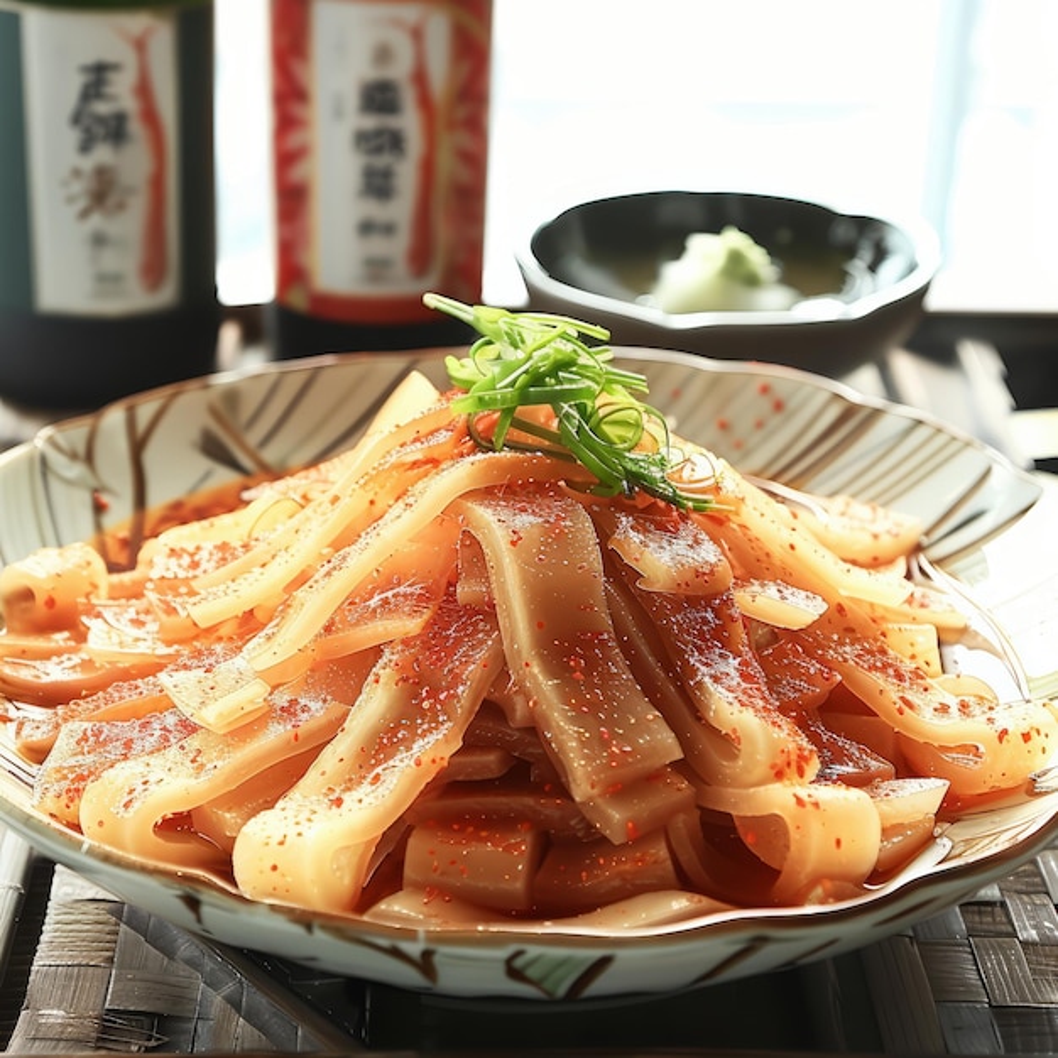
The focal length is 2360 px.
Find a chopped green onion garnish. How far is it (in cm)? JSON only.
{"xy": [568, 392], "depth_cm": 42.4}
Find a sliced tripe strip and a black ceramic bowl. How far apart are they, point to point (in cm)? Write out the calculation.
Sliced tripe strip: at (343, 580), depth: about 40.9 cm
Black ceramic bowl: at (798, 242), depth: about 68.6 cm
Gap in the image plane: about 14.4 cm
Depth gap = 68.6 - 40.9 = 27.7 cm
Straight-line distance = sqrt(gap in the image plane^2 + depth gap^2) = sqrt(14.4^2 + 27.7^2) = 31.2 cm
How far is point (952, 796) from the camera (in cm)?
41.3
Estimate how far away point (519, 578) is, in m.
0.39
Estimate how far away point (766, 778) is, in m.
0.38
